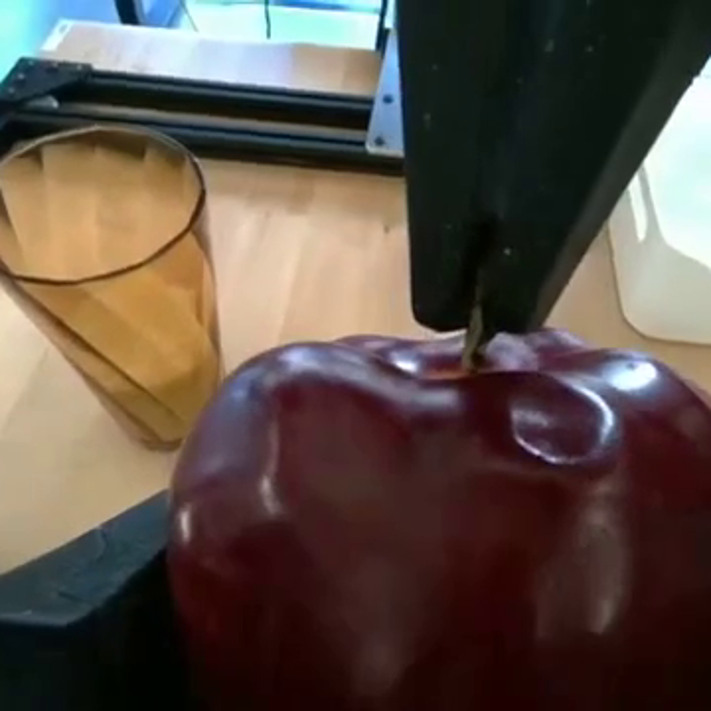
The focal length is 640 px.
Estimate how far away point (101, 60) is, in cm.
55.6
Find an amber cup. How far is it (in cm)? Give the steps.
Location: (83, 220)
Opposite edges: (29, 142), (218, 363)
Apparent span = sqrt((218 - 29)**2 + (363 - 142)**2) = 291 px
Real span ~ 12.4 cm
Depth = focal length * real span / apparent span = 640 * 12.4 / 291 = 27.3 cm
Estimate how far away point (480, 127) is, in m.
0.06
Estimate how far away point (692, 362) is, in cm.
41.2
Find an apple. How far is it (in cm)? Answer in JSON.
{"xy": [469, 542], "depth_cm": 5.9}
